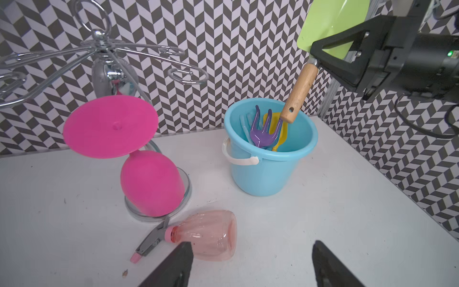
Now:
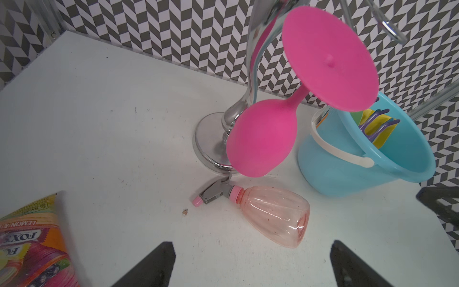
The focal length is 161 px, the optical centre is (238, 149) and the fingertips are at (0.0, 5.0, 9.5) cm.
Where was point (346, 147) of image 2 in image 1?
[243, 154]
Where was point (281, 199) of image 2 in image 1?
[207, 220]
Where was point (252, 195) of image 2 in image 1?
[183, 229]
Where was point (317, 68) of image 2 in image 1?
[105, 137]
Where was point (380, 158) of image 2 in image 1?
[260, 153]
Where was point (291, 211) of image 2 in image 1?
[215, 227]
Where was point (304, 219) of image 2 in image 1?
[229, 228]
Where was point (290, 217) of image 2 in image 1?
[217, 232]
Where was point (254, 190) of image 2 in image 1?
[184, 223]
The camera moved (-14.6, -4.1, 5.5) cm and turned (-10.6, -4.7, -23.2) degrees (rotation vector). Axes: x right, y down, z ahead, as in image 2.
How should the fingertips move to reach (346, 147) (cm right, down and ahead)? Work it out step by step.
In image 1: (243, 154)
Lens distortion: small
Without the rotation = (243, 154) rotated by (10.6, 4.7, 23.2) degrees = (260, 129)
Disparity in x = 260 - 346 = -86 px
Pixels from centre = 260 - 238 = 22 px
Depth = (focal length · move right - pixels from centre · move ahead) / disparity = (161 · (-14.6) - 22 · 5.5) / (-86) = (-2350.6 - 121) / (-86) = -2471.6 / (-86) = 28.7 cm
Right of the camera ≈ 19.2 cm
Down from the camera ≈ -0.5 cm
Offset = (right, down, depth) - fingertips = (19.2, -0.5, 28.7) - (0.0, 5.0, 9.5) = (19.2, -5.5, 19.2) cm
Between the fingers? no
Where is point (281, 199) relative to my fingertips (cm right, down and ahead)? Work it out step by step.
In image 1: (207, 220)
Lens distortion: small
Without the rotation = (207, 220) rotated by (10.6, 4.7, 23.2) degrees = (204, 173)
Disparity in x = 204 - 281 = -77 px
Pixels from centre = 204 - 238 = -34 px
Depth = (focal length · move right - pixels from centre · move ahead) / disparity = (161 · (-14.6) - (-34) · 5.5) / (-77) = (-2350.6 - (-187)) / (-77) = -2163.6 / (-77) = 28.1 cm
Right of the camera ≈ 7.4 cm
Down from the camera ≈ 8.1 cm
Offset = (right, down, depth) - fingertips = (7.4, 8.1, 28.1) - (0.0, 5.0, 9.5) = (7.4, 3.1, 18.6) cm
Between the fingers? no
